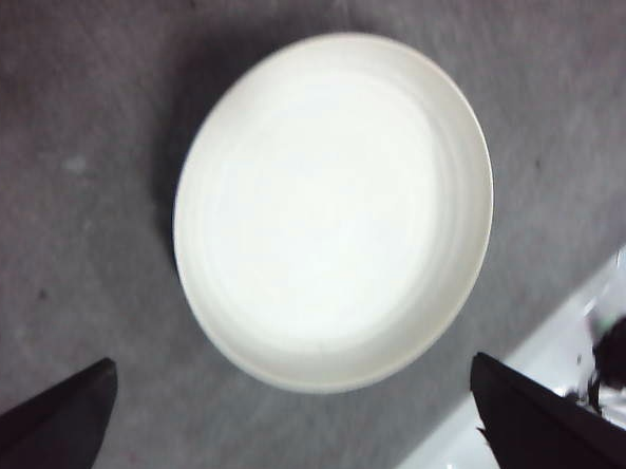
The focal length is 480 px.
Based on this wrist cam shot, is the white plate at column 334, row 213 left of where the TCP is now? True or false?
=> false
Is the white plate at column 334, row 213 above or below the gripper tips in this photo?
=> Above.
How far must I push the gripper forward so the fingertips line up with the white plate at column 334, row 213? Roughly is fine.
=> About 18 centimetres.
